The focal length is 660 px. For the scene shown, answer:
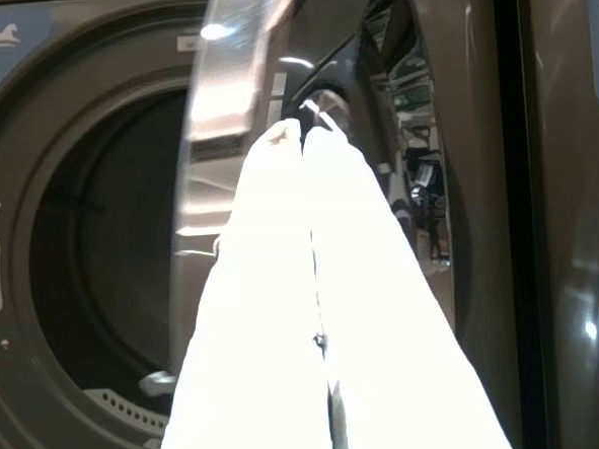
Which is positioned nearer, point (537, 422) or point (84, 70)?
point (84, 70)

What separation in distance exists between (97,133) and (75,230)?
0.11 m

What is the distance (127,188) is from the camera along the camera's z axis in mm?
711

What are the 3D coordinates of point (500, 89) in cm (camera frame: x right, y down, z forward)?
(21.9, -14.9, 74.9)

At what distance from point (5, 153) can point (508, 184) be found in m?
0.55

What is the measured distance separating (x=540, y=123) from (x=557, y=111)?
1.9cm

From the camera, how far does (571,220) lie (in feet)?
2.29

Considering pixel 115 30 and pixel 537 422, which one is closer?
pixel 115 30

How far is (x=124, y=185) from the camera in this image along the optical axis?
71.0 centimetres

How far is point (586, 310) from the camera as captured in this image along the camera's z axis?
2.300ft

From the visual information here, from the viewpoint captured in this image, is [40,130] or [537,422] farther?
[537,422]

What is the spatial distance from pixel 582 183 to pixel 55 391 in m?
0.58

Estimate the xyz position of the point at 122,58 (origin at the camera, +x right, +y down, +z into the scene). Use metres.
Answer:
(-0.188, -0.175, 0.680)

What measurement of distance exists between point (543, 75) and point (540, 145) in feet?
0.24

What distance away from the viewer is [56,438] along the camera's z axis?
0.69 m

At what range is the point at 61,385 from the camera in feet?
2.27

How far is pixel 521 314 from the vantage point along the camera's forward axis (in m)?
0.77

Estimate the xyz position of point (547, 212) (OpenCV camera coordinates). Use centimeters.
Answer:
(25.2, -1.3, 70.7)

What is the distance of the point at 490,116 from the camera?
0.72m

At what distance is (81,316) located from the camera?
2.307 feet

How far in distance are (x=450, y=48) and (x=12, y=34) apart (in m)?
0.46
